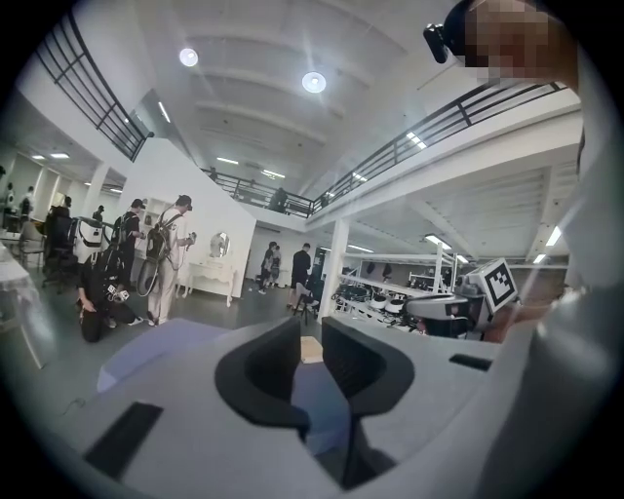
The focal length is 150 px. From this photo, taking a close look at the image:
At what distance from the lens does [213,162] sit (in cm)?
655.9

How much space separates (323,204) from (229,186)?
3.481m

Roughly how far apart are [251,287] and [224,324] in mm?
2870

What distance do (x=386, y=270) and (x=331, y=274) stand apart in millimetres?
1102

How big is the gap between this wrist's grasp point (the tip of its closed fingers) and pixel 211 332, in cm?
98.8

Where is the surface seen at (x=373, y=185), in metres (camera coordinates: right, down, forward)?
(1.043, -0.978, 2.192)

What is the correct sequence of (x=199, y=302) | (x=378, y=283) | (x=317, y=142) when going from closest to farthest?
1. (x=378, y=283)
2. (x=199, y=302)
3. (x=317, y=142)

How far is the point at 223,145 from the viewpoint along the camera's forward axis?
5.646m

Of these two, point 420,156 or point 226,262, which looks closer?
point 420,156

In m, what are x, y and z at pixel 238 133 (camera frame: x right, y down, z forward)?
(-3.038, -4.788, 4.976)

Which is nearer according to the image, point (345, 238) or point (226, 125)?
point (345, 238)

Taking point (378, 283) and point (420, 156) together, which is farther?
point (378, 283)

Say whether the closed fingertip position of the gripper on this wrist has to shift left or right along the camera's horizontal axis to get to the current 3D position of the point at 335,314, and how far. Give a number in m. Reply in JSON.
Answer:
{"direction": "right", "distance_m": 0.554}

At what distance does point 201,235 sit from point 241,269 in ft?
4.017

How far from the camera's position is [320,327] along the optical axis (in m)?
2.825

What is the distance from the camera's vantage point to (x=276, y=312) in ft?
10.456

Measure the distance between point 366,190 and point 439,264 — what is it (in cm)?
167.5

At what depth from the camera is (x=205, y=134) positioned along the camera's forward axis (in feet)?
16.019

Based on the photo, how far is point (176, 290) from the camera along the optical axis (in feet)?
7.425

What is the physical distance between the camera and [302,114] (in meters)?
4.096

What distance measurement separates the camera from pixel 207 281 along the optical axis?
297.0 cm

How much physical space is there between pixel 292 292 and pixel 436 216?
3635mm

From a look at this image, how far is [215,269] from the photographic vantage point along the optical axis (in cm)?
276.1

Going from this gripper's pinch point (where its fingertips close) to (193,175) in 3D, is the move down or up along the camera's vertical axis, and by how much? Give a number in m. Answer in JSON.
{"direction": "up", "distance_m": 1.713}

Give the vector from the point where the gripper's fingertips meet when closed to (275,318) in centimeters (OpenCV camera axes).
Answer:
(-73.4, 148.2, 275.5)

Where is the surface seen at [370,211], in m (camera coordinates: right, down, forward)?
(1.101, -0.606, 2.506)

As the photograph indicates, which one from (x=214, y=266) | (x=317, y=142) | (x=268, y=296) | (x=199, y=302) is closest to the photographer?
(x=199, y=302)
